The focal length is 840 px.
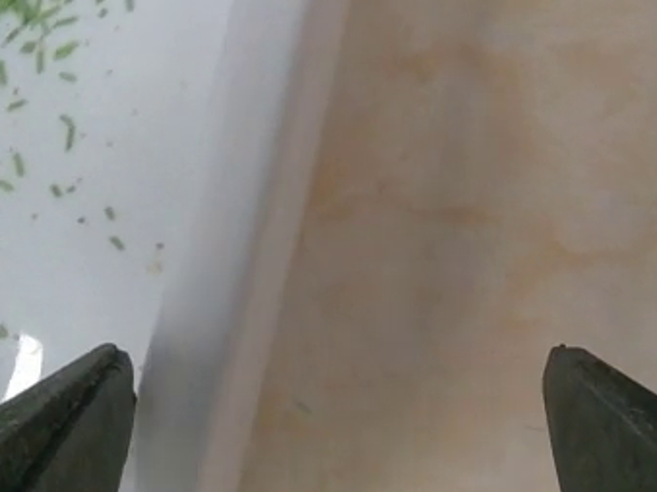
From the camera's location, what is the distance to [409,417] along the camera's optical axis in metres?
0.287

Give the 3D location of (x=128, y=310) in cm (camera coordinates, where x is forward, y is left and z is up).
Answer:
(30.6, 7.1, -2.3)

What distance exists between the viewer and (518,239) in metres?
0.288

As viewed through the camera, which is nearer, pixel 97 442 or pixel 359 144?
pixel 97 442

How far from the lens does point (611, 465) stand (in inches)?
4.39

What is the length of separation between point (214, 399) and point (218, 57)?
183mm

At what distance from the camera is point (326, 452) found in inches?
11.41

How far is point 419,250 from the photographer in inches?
11.56

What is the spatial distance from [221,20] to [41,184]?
9.1cm

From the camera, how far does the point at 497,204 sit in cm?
29.1

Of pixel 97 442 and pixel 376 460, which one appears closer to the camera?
pixel 97 442

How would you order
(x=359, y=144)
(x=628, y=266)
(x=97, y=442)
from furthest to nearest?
(x=359, y=144) > (x=628, y=266) > (x=97, y=442)

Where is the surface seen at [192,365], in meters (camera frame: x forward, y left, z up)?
(0.159, 0.025, -0.022)

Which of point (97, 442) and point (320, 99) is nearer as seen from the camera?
point (97, 442)

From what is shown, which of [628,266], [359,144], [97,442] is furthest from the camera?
[359,144]

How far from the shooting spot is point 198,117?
310mm

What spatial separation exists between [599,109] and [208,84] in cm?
14.1

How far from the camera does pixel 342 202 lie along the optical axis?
301mm

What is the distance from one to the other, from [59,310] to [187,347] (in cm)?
16.6

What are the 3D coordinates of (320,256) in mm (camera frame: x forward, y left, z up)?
(299, 2, -4)

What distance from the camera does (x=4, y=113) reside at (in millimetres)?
325

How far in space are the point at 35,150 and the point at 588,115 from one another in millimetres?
203

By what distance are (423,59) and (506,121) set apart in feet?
0.124
